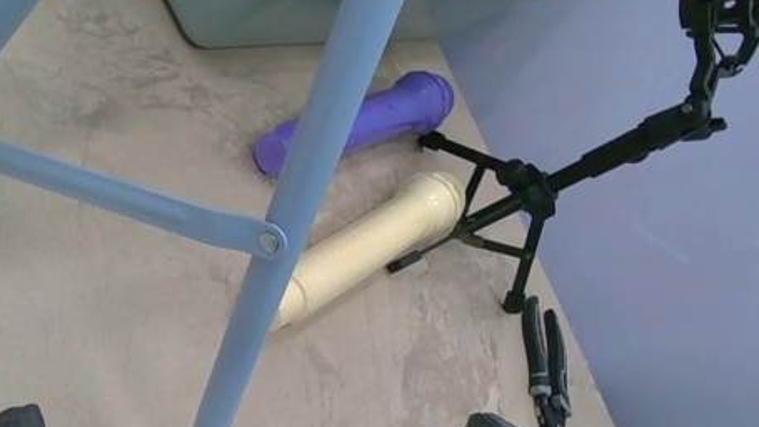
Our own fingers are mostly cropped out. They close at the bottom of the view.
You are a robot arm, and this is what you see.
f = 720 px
In this image, the depth of the cream microphone at x=369, y=249 is roughly 43.8 centimeters.
